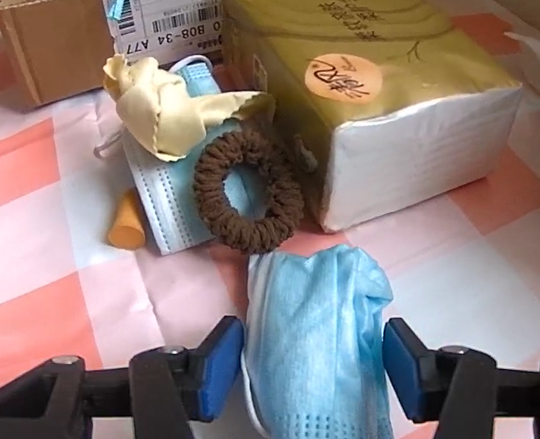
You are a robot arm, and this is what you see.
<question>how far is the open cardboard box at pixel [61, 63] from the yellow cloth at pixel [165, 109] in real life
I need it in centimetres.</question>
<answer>Around 11.0 centimetres, point to point.</answer>
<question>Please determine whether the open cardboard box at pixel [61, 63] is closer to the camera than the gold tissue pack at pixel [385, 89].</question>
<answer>no</answer>
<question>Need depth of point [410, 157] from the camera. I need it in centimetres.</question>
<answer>18.4 centimetres or so.</answer>
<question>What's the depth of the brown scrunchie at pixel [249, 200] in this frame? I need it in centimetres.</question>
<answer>Depth: 19.0 centimetres.</answer>
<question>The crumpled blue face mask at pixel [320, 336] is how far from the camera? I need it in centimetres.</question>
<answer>About 13.1 centimetres from the camera.</answer>
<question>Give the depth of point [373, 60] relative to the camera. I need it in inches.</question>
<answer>7.2 inches, roughly.</answer>
